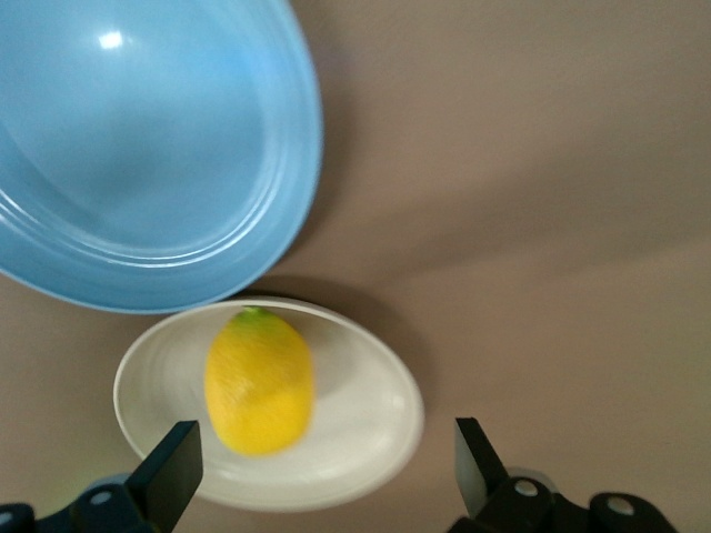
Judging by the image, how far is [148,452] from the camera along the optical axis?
0.30 m

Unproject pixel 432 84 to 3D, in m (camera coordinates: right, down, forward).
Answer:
(0.035, -0.086, 0.200)

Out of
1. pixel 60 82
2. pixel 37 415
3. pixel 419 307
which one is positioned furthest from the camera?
pixel 37 415

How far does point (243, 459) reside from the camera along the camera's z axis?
12.79 inches

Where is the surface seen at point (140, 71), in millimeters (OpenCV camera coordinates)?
(-98, -88, 191)

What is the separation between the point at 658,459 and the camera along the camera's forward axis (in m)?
0.34

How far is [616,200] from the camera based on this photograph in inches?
8.98

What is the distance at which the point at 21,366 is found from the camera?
0.29 metres

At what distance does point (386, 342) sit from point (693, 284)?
0.617ft

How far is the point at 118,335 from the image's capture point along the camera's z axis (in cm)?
27.6

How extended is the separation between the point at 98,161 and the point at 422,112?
162 mm

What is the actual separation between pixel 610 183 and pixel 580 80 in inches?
2.26

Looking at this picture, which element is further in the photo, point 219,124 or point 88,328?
point 88,328

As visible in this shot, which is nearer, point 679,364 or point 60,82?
point 60,82

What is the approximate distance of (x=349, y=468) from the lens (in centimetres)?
32.1

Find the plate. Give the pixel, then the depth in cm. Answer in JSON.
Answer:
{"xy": [367, 433], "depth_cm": 30.8}

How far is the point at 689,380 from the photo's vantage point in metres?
0.29

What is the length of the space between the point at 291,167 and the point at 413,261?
0.293 ft
